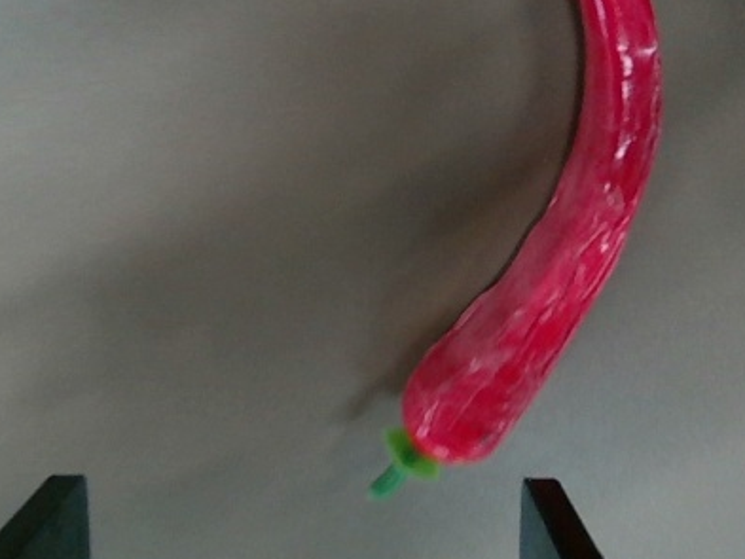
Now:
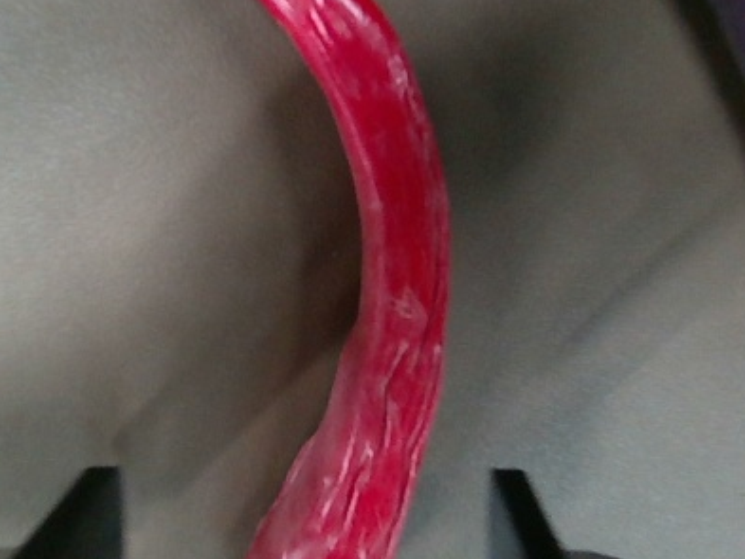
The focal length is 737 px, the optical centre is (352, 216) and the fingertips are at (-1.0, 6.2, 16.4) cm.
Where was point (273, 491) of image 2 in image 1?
[444, 327]
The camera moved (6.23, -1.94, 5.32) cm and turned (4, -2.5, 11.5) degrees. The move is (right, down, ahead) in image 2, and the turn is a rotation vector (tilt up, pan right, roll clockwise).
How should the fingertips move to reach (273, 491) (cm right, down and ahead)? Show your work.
Match in image 1: (444, 327)
Lens distortion: small
Corrected for the turn = (444, 327) rotated by (-4, 2.5, -11.5) degrees = (504, 357)
Shift in x = 504 − 273 = 231 px
Pixels from centre = 504 − 352 = 152 px
Depth = (focal length × move right − pixels from centre × move ahead) ÷ shift = (737 × 6.23 − 152 × 5.32) ÷ 231 = (4591.51 − 808.64) ÷ 231 = 3782.87 ÷ 231 = 16.4 cm
Right of the camera = (x − centre x) × depth ÷ focal length = (273 − 352) × 16.4 ÷ 737 = -1.8 cm
Down from the camera = (y − centre y) × depth ÷ focal length = (491 − 216) × 16.4 ÷ 737 = 6.1 cm
Offset = (right, down, depth) − fingertips = (-1.8, 6.1, 16.4) − (-1.0, 6.2, 16.4) = (-0.8, -0.1, 0.0) cm
Between the fingers? yes
